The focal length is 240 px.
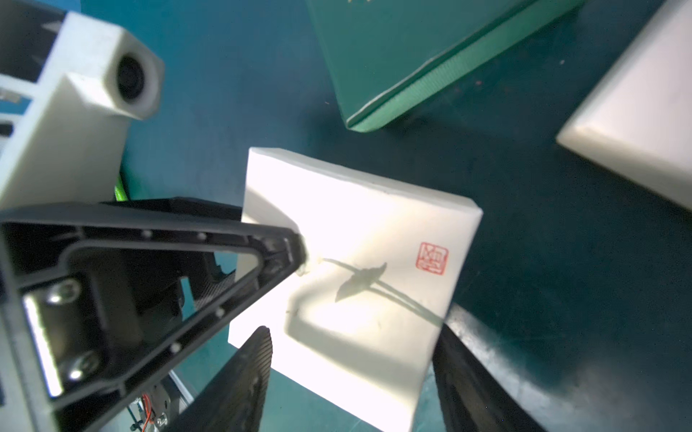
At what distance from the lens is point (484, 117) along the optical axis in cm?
9.9

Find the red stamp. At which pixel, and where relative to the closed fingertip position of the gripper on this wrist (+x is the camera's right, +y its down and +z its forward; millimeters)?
[433,257], offset (28, -36, -16)

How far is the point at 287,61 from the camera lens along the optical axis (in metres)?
0.154

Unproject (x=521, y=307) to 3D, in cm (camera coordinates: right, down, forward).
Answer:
(7.0, 3.7, 9.6)

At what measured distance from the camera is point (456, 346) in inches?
3.15

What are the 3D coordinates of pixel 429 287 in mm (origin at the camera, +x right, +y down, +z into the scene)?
(28, 24, 80)

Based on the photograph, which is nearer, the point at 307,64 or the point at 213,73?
the point at 307,64

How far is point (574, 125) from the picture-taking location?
0.061 metres

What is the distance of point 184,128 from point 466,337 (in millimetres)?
271

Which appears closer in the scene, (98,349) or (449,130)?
(98,349)

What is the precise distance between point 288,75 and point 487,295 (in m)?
0.157

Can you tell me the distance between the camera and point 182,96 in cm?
22.8

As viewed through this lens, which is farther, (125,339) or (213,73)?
(213,73)

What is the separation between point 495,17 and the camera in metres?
0.067

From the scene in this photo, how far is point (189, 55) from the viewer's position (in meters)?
0.217

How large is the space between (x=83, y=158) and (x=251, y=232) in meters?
0.072

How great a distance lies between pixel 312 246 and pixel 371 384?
0.054 m

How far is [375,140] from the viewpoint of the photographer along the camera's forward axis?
0.125 metres
